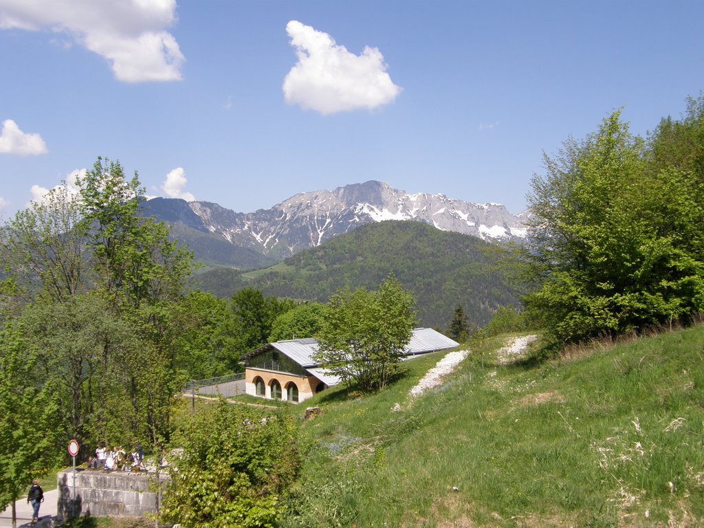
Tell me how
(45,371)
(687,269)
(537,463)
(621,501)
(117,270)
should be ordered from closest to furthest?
1. (621,501)
2. (537,463)
3. (687,269)
4. (45,371)
5. (117,270)

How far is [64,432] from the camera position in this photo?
22.5 meters

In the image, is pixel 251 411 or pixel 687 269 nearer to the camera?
pixel 251 411

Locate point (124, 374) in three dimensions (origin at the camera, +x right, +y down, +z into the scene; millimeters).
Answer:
(-10773, 5216, 23391)

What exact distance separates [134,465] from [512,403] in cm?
1309

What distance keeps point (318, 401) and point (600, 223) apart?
23.8m

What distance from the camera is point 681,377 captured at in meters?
11.5

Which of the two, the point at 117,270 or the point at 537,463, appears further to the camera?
the point at 117,270

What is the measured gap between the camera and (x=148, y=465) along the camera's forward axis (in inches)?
492

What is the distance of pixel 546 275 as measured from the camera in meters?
22.9

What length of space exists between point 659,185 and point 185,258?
2388 cm

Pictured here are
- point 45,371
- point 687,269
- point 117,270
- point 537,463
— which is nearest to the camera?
point 537,463

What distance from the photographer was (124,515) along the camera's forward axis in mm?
16891

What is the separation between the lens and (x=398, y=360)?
3042cm

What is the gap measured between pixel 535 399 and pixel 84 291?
23.9 m

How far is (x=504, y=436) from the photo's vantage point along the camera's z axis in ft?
38.1

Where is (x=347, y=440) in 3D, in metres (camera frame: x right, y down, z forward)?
(-0.16, 6.12, 17.17)

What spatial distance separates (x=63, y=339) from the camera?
862 inches

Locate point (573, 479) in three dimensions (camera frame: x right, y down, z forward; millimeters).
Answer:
(3776, 3682, 8453)

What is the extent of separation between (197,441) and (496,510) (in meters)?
5.53

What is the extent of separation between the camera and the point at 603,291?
19.2 m

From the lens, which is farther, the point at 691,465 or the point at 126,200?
the point at 126,200

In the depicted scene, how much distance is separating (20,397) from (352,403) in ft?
52.9
